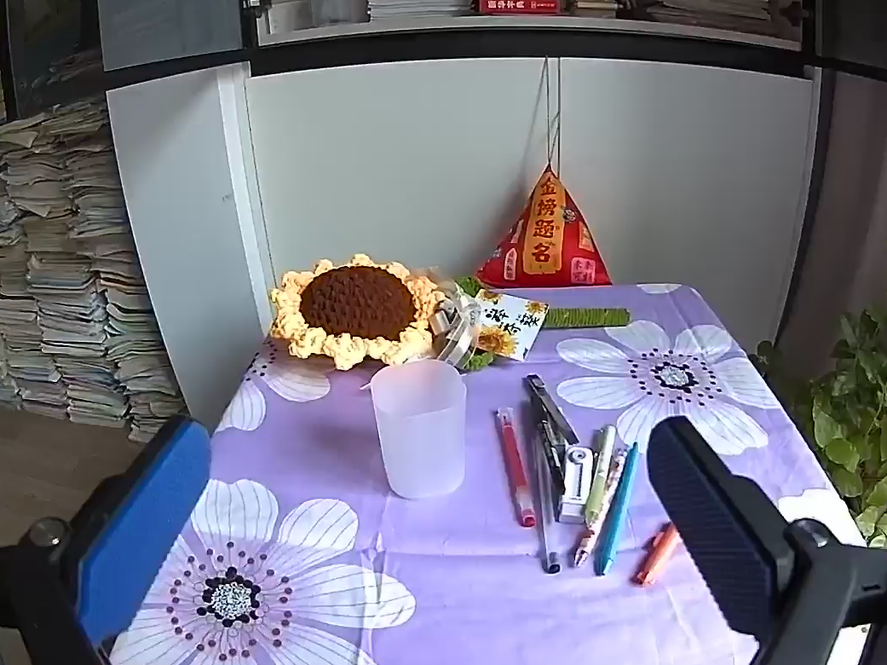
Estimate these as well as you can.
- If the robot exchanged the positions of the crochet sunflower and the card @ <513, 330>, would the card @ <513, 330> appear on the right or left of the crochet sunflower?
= left
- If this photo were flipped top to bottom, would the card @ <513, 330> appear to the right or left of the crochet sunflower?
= right
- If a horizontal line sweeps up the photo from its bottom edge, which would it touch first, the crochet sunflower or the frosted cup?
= the frosted cup
